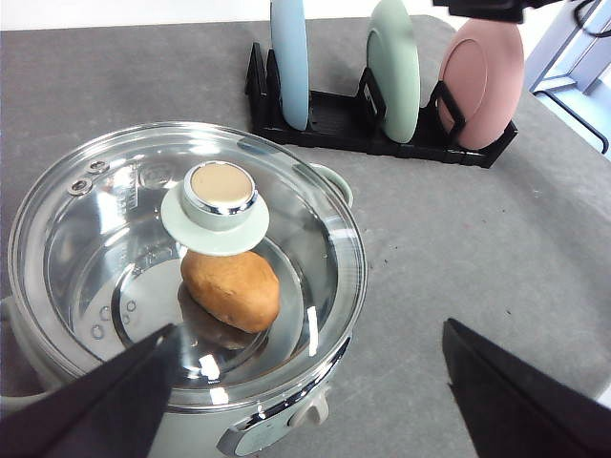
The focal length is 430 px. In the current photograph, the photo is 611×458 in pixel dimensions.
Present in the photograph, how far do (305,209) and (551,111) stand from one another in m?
0.802

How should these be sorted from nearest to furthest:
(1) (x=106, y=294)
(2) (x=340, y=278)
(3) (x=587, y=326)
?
1. (2) (x=340, y=278)
2. (1) (x=106, y=294)
3. (3) (x=587, y=326)

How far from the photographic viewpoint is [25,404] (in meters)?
0.235

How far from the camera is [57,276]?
0.304 metres

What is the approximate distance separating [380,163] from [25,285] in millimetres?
503

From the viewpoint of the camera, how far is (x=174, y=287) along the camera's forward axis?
407 mm

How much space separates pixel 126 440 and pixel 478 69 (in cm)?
66.2

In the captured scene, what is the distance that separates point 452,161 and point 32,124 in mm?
593

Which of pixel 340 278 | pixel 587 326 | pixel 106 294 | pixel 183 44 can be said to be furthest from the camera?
pixel 183 44

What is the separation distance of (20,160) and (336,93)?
0.482 meters

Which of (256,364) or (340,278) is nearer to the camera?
(340,278)

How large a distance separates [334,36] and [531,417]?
0.915m

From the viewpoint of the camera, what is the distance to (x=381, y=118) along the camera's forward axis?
64.6 cm

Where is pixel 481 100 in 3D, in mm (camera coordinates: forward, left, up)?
(630, -237, 185)

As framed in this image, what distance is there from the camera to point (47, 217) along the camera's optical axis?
299 millimetres

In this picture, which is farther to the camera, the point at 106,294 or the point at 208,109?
the point at 208,109

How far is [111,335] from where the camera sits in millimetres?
362

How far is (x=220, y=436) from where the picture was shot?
272mm

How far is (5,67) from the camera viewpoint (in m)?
0.565

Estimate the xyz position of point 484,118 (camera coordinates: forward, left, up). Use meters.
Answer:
(0.641, -0.245, 0.161)

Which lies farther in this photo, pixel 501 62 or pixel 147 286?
pixel 501 62

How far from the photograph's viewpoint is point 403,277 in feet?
1.749

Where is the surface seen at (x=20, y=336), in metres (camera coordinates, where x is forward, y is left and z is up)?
(0.258, 0.177, -0.064)
